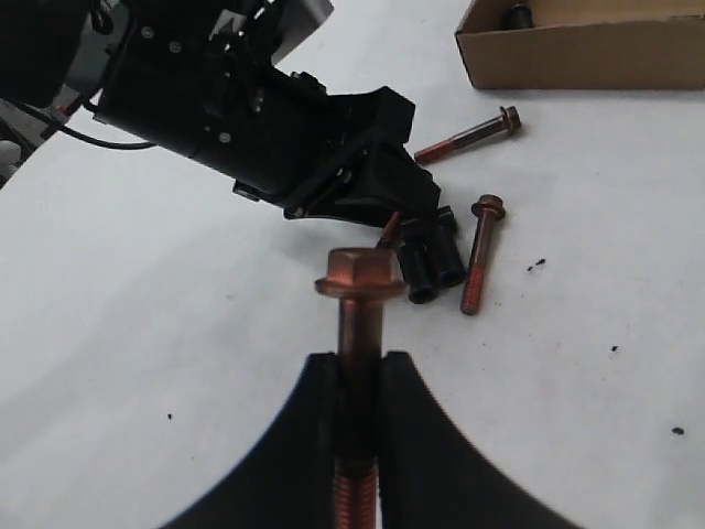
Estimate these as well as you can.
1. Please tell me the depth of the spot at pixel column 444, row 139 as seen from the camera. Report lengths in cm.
Around 39.4 cm.
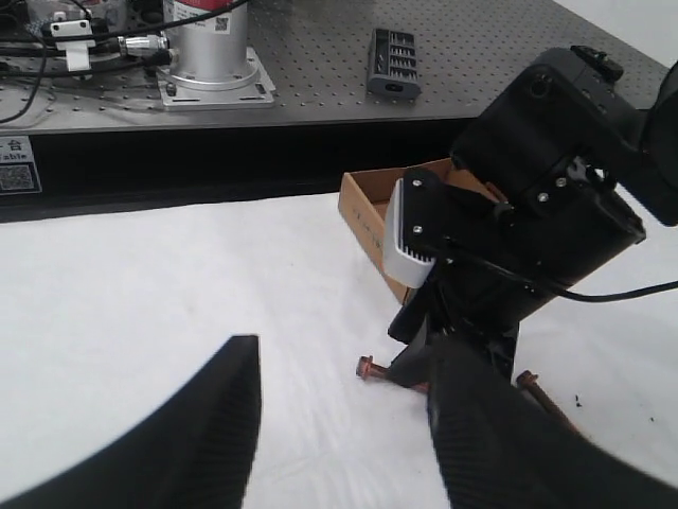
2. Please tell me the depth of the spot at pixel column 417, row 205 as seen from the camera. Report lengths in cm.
Around 28.4 cm.
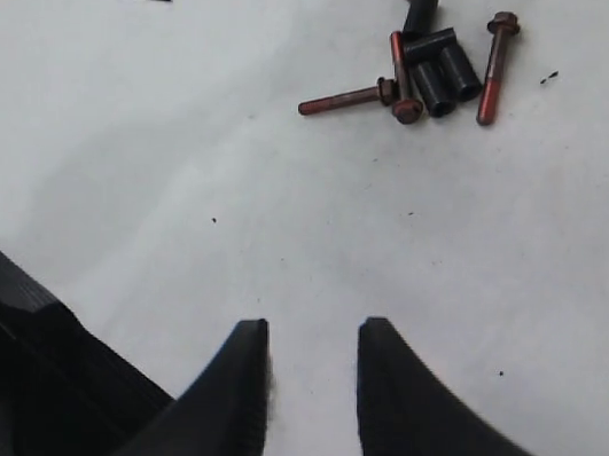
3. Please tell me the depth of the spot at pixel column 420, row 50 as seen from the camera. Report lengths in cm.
Around 37.1 cm.
